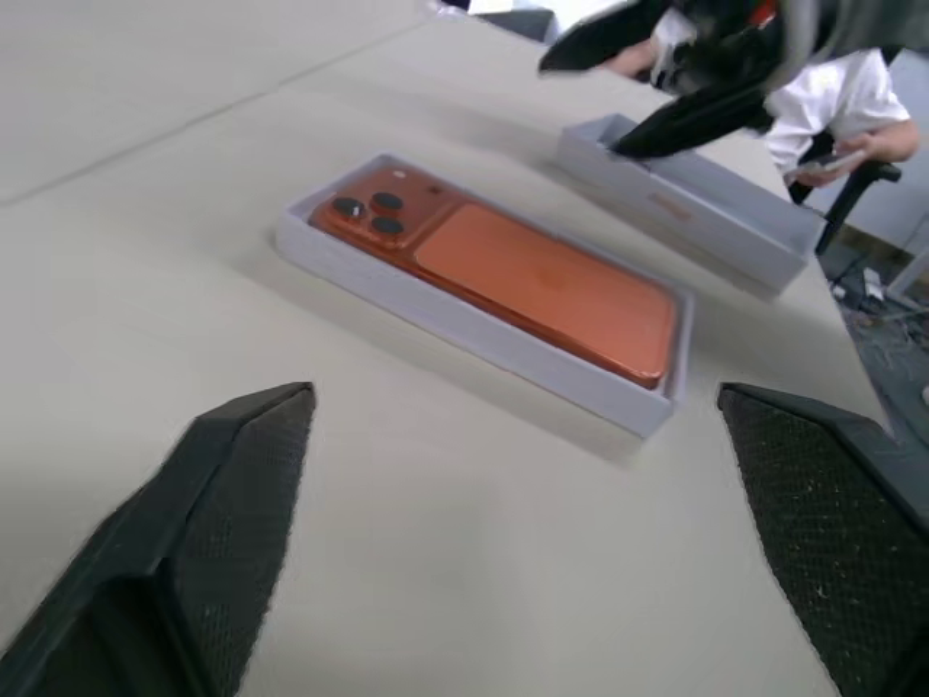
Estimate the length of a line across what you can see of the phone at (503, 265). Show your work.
Physical size ≈ 15.4 cm
Edges: (341, 188), (671, 346)
Size in the image = √((671 − 341)² + (346 − 188)²) = 366 px
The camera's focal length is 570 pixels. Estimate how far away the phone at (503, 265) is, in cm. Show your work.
Distance = focal length × physical size ÷ size in the image = 570 × 15.4 ÷ 366 = 24.0 cm
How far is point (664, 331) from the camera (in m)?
0.239
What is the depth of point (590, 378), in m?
0.211
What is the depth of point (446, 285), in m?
0.220
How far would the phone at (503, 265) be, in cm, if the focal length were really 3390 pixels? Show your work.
Distance = focal length × physical size ÷ size in the image = 3390 × 15.4 ÷ 366 = 142.6 cm
